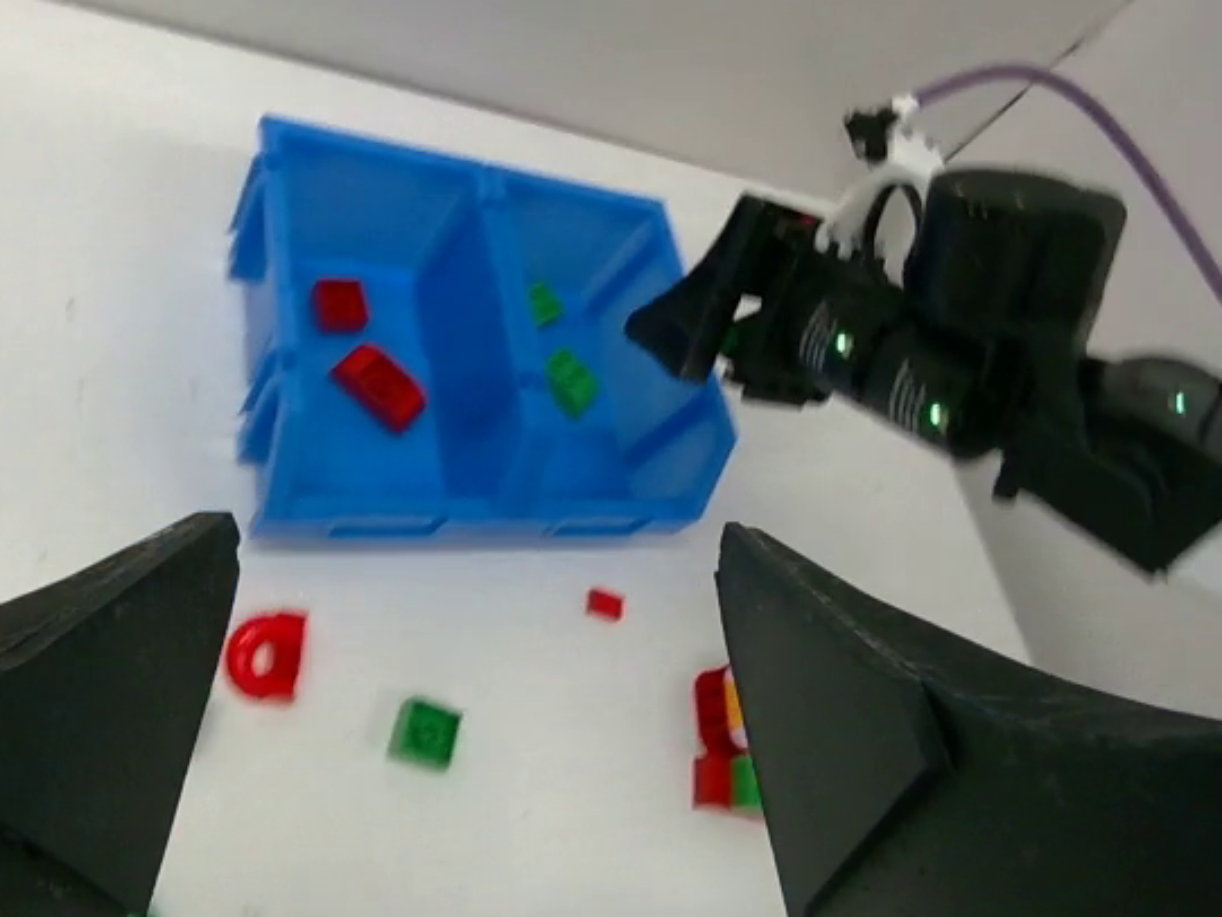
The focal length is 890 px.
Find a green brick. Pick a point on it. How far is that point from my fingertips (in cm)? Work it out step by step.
Where the fingertips would meet: pixel (472, 539), depth ≈ 14.9 cm
Green brick: pixel (425, 735), depth ≈ 49.9 cm
Ahead = object depth - fingertip depth = 49.9 - 14.9 = 35.0 cm
Right of the fingertips ≈ -4.0 cm
Down from the fingertips ≈ 15.0 cm
Total distance = √(ahead² + right² + down²) = √(35.0² + (-4.0)² + 15.0²) = 38.3 cm
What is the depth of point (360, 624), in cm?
52.7
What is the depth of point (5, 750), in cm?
8.2
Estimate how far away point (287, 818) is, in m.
0.46
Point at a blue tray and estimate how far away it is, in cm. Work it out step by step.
Pixel: (446, 238)
Edge pixels: (482, 166), (482, 536)
Size in the image = 536 - 166 = 370 px
Real size ≈ 24.3 cm
Distance = focal length × real size / size in the image = 890 × 24.3 / 370 = 58.5 cm
